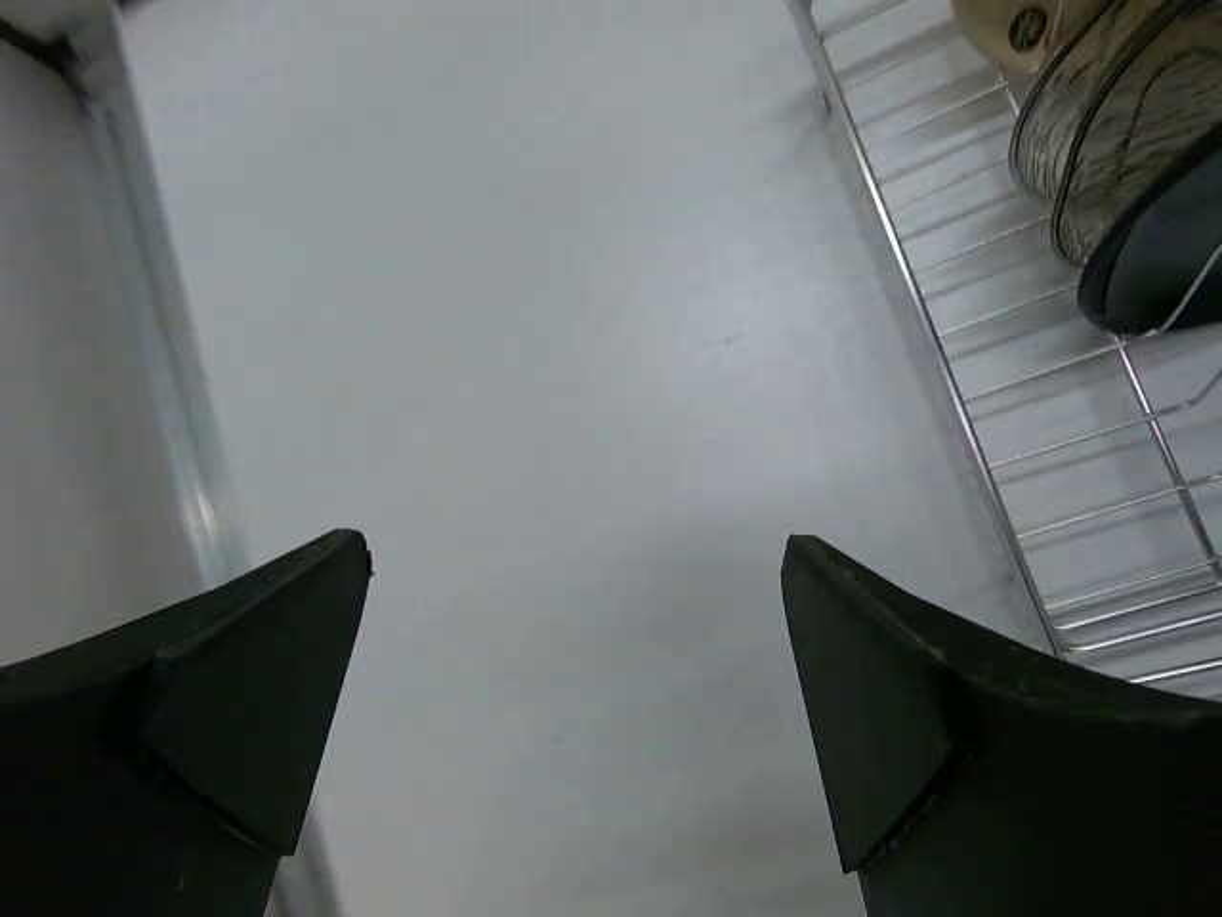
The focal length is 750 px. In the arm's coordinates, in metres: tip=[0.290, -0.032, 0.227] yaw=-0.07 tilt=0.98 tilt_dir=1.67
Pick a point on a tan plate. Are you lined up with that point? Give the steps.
Tan plate: pixel (1156, 104)
Where the gripper would land if lowered vertically: (699, 535)
Error right in the picture ≈ 0.160 m
Error up in the picture ≈ 0.143 m
Picture right, in the arm's axes = (cos(yaw), sin(yaw)) = (cos(-0.07), sin(-0.07)) = (0.998, -0.070)
Picture up, in the arm's axes = (-sin(yaw), cos(yaw)) = (0.070, 0.998)
Move = error right × picture right + error up × picture up = 0.160 × (0.998, -0.070) + 0.143 × (0.070, 0.998) = (0.170, 0.132) m
Target = tip + move = (0.290, -0.032) + (0.170, 0.132) = (0.460, 0.100) m
Length of the move = √(0.170² + 0.132²) = 0.215 m
Lined up (within 0.02 m)? 0.215 ≥ 0.02, so no
